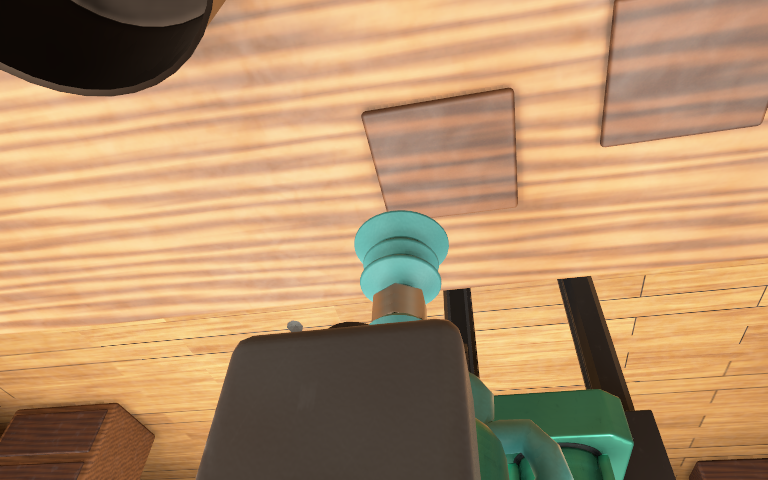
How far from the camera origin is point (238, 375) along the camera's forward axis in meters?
0.066

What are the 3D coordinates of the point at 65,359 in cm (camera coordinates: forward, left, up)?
(269.5, 167.4, -62.8)

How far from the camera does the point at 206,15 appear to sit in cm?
40.3

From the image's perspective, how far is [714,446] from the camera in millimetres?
3091

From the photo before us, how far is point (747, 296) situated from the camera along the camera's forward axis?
2.121 metres

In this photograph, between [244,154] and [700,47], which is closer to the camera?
[700,47]

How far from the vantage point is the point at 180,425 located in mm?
3191

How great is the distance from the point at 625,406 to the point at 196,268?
0.991 m

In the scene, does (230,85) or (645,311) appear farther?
(645,311)

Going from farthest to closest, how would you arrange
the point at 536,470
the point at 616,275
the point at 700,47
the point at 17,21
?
1. the point at 616,275
2. the point at 700,47
3. the point at 17,21
4. the point at 536,470

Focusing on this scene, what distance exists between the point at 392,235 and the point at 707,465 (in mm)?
3928

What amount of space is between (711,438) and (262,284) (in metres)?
3.230

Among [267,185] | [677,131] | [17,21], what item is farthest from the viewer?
[267,185]

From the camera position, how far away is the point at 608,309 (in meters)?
2.218

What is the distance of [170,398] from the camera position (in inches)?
116.10

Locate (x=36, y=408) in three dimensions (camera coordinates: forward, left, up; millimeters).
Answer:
(3093, 2097, -1017)

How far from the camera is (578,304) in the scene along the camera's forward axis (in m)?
1.405

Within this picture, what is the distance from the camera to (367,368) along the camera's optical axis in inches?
2.47

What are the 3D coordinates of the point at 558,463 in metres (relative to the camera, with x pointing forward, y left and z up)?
(0.087, -0.030, -0.038)

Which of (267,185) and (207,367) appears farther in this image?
(207,367)

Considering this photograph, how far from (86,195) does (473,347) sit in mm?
1003

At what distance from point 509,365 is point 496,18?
2258 millimetres

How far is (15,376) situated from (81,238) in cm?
269.5
